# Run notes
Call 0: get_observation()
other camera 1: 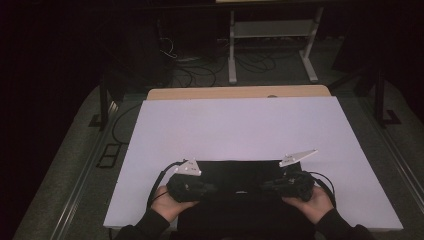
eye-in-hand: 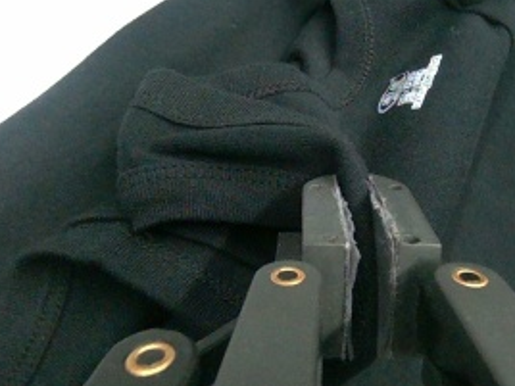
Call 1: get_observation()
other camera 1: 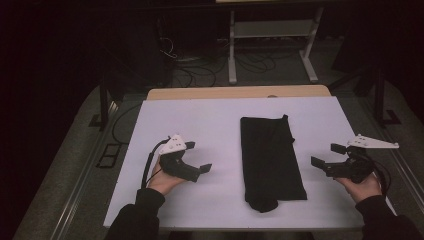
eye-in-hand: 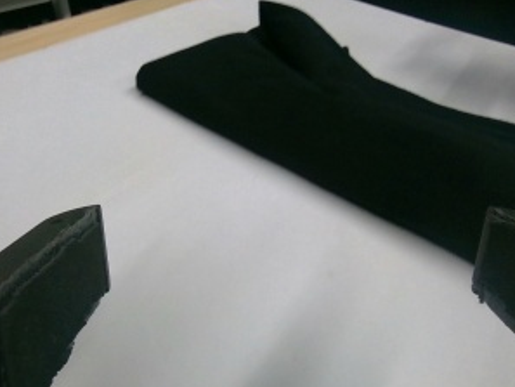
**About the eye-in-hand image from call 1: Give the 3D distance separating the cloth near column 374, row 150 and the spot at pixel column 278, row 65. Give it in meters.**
0.121m

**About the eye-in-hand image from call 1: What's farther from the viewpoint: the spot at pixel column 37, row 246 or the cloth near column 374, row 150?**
the cloth near column 374, row 150

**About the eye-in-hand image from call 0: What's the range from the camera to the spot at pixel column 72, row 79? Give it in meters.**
0.174m

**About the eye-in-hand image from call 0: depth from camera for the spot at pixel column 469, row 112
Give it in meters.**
0.156m

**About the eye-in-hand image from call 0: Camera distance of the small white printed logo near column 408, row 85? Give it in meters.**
0.164m

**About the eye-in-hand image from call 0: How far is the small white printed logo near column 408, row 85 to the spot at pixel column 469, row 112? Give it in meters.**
0.027m

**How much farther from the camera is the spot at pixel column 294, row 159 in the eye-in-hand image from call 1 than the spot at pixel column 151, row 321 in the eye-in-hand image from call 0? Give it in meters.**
0.149m

